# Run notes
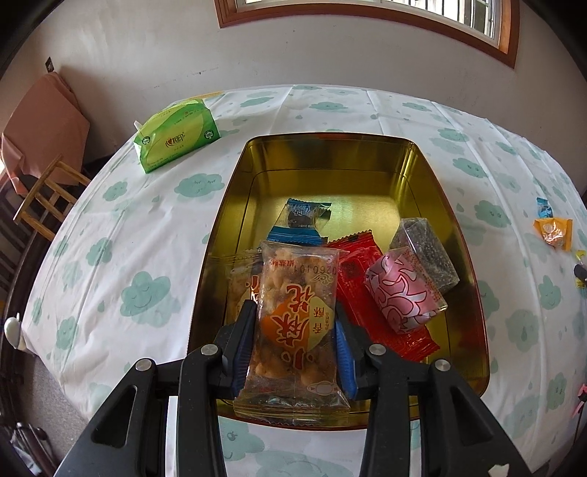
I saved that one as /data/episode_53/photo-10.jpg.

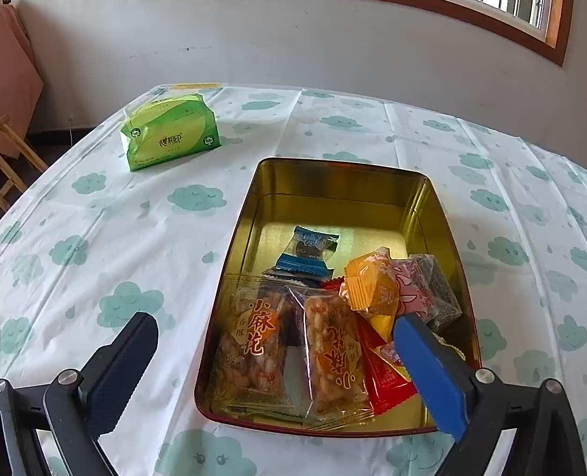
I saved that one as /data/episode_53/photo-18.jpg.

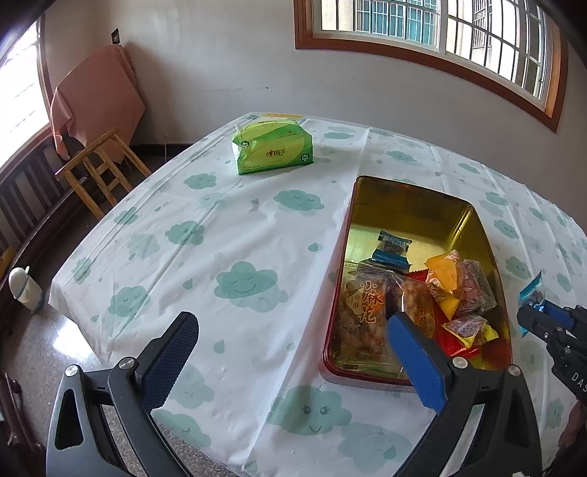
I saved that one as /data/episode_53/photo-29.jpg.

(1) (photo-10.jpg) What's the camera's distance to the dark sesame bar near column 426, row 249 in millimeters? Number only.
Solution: 139
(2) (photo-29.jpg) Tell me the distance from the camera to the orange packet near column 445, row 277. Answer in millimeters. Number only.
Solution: 152
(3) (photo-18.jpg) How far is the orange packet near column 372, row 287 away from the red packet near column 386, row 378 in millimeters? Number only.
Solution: 70
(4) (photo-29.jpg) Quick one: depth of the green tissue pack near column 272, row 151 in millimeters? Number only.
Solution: 362
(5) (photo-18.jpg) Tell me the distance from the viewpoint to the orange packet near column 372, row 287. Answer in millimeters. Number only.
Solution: 159
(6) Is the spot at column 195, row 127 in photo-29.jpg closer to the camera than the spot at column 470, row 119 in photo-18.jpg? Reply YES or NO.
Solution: NO
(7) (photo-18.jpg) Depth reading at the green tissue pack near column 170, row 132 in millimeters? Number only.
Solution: 340
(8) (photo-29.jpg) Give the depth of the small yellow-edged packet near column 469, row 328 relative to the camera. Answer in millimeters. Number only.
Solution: 146
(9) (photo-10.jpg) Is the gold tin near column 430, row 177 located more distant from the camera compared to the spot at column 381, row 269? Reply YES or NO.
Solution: YES
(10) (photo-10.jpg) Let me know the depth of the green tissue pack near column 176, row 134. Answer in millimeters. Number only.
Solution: 272
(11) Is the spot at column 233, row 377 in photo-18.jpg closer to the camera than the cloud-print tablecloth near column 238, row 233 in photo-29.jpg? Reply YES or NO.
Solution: YES
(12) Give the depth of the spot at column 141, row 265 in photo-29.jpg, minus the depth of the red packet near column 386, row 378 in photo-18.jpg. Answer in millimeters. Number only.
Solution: 83
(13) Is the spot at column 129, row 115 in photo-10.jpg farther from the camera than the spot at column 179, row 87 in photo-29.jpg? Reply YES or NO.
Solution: NO
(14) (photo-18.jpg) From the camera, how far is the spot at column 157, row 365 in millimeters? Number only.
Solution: 189
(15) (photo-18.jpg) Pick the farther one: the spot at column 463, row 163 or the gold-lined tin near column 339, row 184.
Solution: spot at column 463, row 163
